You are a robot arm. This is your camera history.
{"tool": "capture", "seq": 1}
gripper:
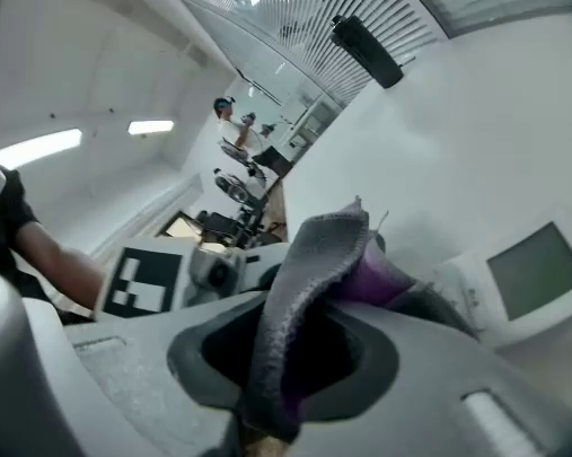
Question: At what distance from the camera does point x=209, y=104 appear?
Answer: ~324 centimetres.

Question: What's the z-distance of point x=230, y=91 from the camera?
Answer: ~309 centimetres.

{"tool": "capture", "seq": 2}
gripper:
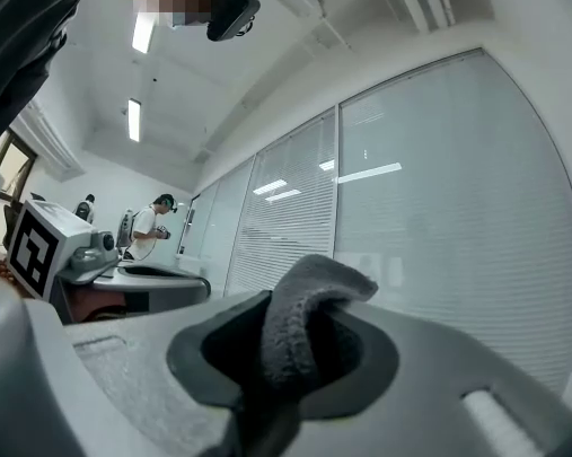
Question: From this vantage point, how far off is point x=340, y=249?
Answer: ~85 centimetres.

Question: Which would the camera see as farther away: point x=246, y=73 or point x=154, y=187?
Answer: Point x=154, y=187.

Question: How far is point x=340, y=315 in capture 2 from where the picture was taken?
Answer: ~8 centimetres.

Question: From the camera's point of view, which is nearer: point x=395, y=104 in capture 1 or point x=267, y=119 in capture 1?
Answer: Point x=395, y=104 in capture 1.

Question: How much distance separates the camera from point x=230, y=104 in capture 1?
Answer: ~175 centimetres.

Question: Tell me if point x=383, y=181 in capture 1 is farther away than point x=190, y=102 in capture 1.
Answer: No.

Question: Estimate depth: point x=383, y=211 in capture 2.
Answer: ~73 centimetres.

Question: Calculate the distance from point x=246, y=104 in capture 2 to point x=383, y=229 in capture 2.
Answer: ~295 centimetres.

